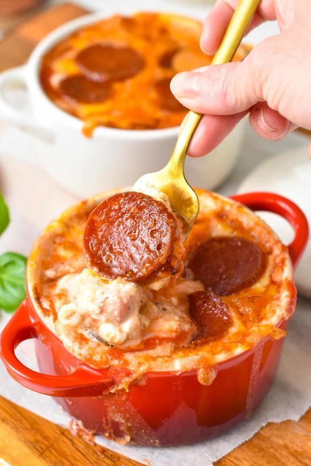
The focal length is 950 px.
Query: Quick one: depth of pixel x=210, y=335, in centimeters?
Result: Maybe 36.1 cm.
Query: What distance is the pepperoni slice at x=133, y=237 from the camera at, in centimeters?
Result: That's 35.2 cm.
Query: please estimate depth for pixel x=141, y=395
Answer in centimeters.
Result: I'd estimate 35.1 cm.
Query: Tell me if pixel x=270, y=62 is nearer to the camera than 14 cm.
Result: no
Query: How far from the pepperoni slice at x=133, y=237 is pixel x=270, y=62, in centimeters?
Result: My estimate is 8.1 cm.
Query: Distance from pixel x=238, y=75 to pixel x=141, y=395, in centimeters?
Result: Roughly 12.5 cm.
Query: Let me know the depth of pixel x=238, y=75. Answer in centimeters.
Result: Looks like 35.4 cm.
